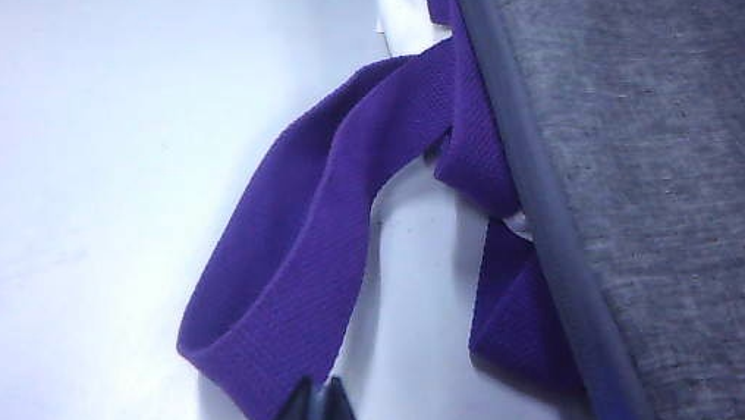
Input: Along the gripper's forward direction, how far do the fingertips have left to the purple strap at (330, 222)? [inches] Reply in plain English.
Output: Moving straight along its axis, the tool tip reaches the level of the purple strap at (330, 222) after 4.3 inches.
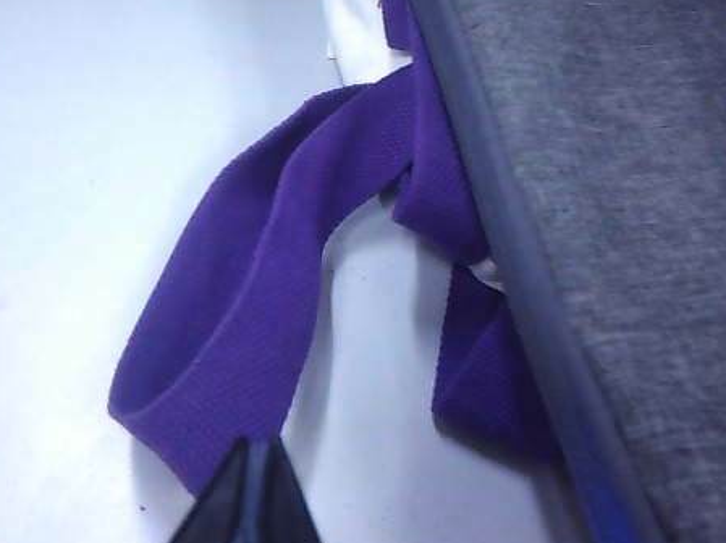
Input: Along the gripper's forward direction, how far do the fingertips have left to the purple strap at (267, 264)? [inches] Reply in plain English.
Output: Moving straight along its axis, the tool tip reaches the level of the purple strap at (267, 264) after 4.2 inches.
